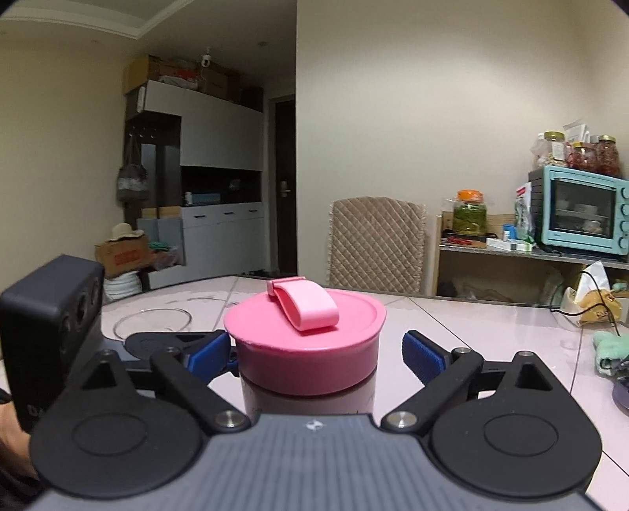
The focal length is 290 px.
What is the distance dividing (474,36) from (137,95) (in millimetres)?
2248

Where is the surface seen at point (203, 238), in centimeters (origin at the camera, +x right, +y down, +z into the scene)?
(-96.4, -23.2, 236.4)

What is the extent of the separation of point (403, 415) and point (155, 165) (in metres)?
2.67

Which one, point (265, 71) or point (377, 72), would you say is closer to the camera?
point (377, 72)

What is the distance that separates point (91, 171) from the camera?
1598mm

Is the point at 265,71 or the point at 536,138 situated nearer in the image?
the point at 536,138

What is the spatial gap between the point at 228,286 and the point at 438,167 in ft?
3.31

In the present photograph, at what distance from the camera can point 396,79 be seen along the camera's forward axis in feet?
3.77

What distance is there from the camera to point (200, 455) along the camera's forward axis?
0.140ft

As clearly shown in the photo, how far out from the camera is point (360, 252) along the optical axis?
1.25m

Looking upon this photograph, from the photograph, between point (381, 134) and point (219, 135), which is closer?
point (381, 134)

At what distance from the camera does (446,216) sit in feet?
3.77

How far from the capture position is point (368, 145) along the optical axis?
1.28m

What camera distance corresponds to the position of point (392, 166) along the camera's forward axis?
1.26m

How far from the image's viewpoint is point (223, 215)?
8.420 feet

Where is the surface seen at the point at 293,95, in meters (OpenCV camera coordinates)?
(-0.248, -1.781, 2.702)

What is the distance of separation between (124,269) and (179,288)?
1465 mm

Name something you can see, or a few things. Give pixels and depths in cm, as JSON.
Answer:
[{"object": "pink cap", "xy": [306, 346], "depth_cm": 12.1}]
